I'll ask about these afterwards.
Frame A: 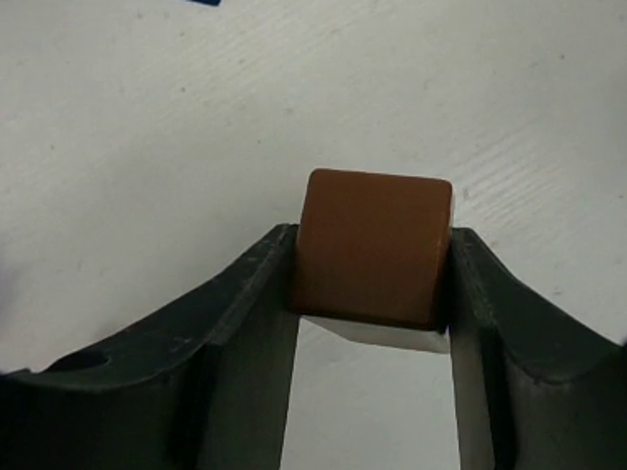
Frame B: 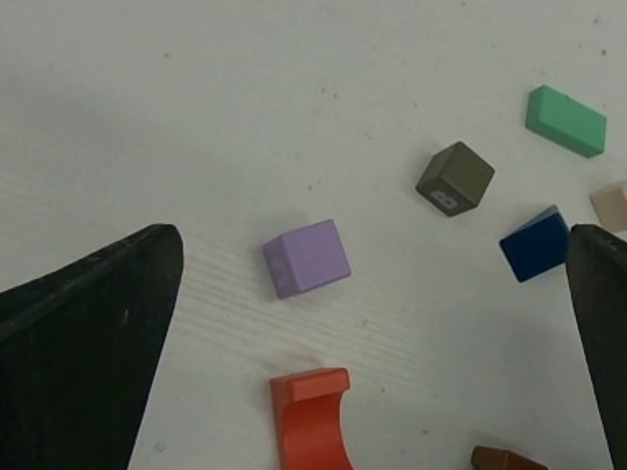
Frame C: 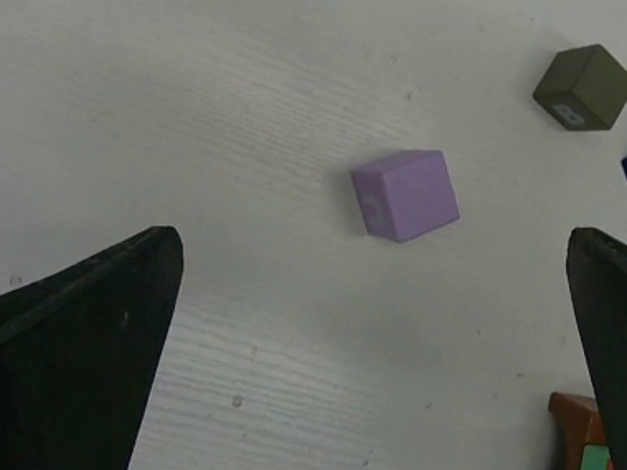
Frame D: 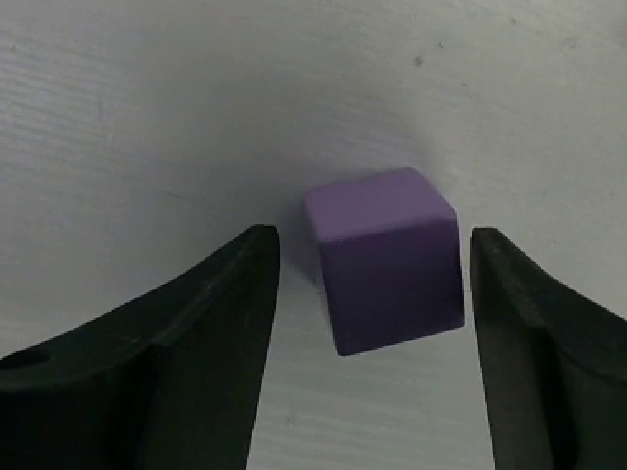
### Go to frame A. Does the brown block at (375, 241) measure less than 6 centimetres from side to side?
Yes.

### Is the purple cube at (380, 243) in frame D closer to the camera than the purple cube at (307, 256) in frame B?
Yes.

